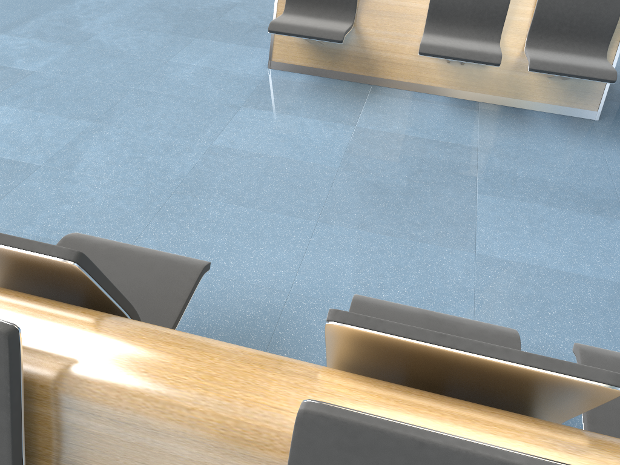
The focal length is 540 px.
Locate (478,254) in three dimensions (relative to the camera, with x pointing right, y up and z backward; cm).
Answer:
(76, -10, -243)

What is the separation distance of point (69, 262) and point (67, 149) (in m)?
2.17

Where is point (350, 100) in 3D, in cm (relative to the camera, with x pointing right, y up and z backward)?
(27, 88, -357)

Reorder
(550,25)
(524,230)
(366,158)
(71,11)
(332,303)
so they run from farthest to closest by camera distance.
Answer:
(71,11), (550,25), (366,158), (524,230), (332,303)

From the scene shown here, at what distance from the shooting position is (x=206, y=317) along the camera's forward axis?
206 centimetres

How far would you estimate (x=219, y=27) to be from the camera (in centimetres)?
448

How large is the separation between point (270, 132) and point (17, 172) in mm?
1366

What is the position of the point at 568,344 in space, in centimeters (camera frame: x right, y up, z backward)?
(99, -43, -206)

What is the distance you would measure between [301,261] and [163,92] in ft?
5.93

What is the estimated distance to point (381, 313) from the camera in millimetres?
1575

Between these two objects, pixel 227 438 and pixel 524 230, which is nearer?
pixel 227 438

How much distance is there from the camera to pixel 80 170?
109 inches

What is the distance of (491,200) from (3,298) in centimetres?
232

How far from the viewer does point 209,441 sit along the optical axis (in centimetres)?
91

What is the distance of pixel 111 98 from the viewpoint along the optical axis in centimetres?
339

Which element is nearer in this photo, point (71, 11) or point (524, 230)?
point (524, 230)

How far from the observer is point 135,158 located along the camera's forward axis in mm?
2881

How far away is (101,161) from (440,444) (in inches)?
101

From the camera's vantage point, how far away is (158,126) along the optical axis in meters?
3.16

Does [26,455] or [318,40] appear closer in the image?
[26,455]

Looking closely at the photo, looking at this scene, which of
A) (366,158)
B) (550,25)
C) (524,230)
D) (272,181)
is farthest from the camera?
(550,25)

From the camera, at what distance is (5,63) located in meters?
3.72

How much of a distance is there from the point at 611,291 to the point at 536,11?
6.41 ft
